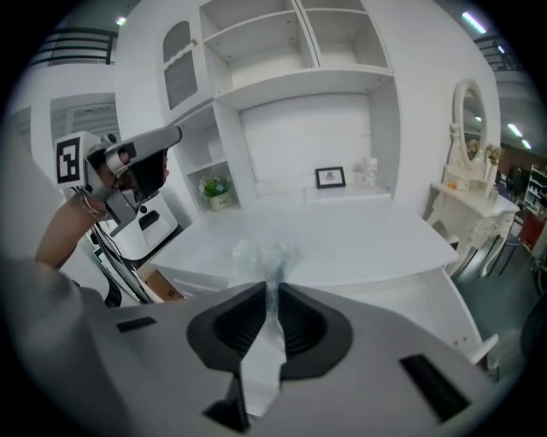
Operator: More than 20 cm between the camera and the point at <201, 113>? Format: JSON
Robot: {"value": true}
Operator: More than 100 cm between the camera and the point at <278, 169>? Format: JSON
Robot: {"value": false}
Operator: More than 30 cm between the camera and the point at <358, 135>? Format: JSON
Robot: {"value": true}
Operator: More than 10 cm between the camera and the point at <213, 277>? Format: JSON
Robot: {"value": true}
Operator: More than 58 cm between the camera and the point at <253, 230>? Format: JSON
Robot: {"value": false}
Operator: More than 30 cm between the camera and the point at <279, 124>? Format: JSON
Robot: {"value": true}
